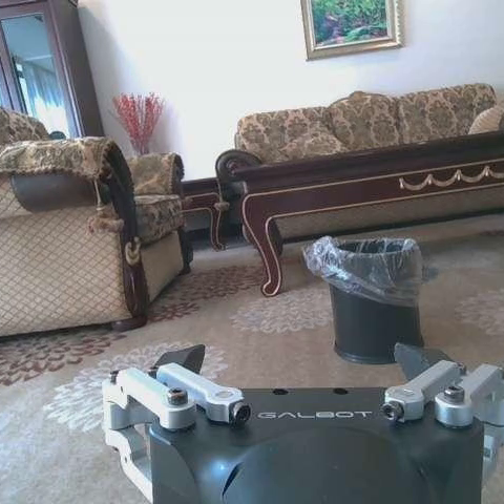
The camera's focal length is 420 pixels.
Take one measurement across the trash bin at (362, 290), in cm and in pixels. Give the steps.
Physical size ≈ 32.3 cm
Edges: (362, 240), (364, 362)
Size in pixels = √((364 - 362)² + (362 - 240)²) = 122 px
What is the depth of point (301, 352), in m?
1.11
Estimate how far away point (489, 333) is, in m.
1.05
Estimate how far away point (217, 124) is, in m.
3.55
